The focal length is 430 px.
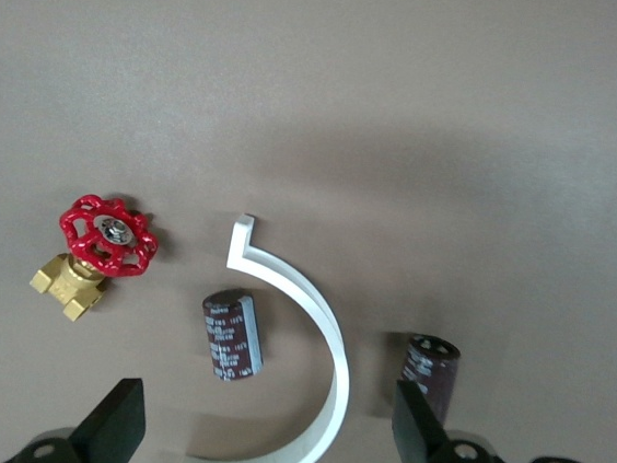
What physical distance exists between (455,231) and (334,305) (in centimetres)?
8.5

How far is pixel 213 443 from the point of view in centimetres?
28.3

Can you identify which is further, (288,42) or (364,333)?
(364,333)

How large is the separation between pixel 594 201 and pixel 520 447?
166mm

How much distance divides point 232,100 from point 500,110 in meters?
0.15

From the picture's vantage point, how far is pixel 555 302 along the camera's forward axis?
10.22 inches

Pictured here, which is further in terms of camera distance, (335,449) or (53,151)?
(335,449)

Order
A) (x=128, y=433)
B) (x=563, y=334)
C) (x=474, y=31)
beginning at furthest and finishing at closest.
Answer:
(x=563, y=334) → (x=474, y=31) → (x=128, y=433)

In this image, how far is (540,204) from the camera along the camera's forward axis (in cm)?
24.7

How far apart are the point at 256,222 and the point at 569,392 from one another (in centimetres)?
22.7

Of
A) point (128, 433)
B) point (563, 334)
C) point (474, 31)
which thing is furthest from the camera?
point (563, 334)

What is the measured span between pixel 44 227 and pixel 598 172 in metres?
0.33

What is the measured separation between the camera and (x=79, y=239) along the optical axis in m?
0.20

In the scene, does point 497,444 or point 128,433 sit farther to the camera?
point 497,444

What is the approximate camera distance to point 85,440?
0.365 feet

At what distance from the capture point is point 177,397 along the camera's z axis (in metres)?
0.28

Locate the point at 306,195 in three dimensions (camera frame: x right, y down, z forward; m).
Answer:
(-0.001, -0.021, 0.247)

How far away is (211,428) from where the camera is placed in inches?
11.03

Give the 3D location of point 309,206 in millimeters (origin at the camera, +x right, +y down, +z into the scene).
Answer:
(0, -14, 248)

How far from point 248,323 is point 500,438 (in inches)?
7.38

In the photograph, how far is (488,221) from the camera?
9.81 inches

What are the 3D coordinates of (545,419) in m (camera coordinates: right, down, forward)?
(0.155, 0.123, 0.277)

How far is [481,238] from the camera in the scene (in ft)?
0.82
